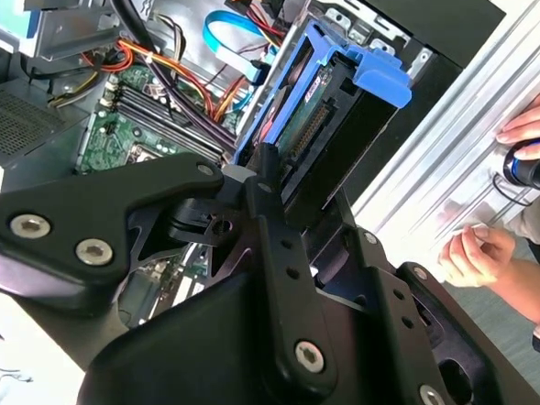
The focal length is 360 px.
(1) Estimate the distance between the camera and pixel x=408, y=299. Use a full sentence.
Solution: Looking through the camera, pixel x=408, y=299 is about 9.5 cm away.
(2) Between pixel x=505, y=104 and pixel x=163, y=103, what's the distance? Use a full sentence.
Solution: Measured in 3D, the distance from pixel x=505, y=104 to pixel x=163, y=103 is 37.7 cm.
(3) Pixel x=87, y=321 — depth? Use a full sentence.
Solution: The depth at pixel x=87, y=321 is 6.7 cm.
